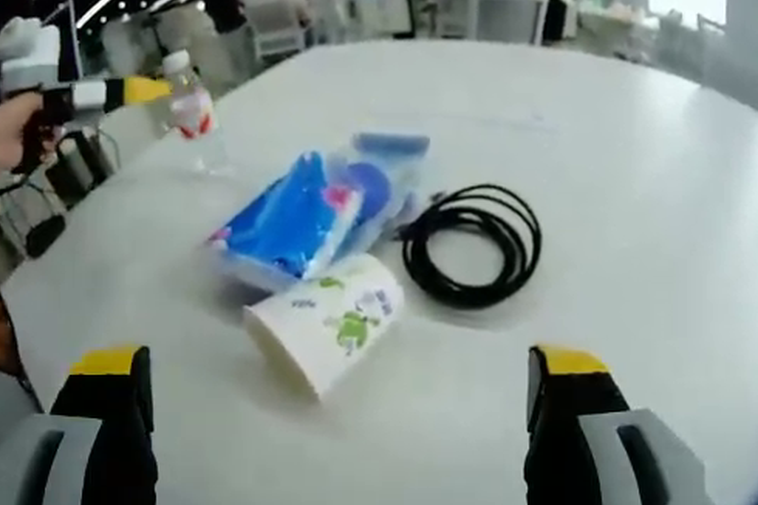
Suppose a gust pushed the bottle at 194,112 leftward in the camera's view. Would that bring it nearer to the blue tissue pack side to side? No.
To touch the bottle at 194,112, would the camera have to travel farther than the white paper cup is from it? Yes.
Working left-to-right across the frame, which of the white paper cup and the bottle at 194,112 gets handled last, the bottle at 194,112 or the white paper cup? The white paper cup.
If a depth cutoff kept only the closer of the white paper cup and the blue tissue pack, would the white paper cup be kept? Yes.
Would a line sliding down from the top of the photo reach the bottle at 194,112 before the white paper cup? Yes.
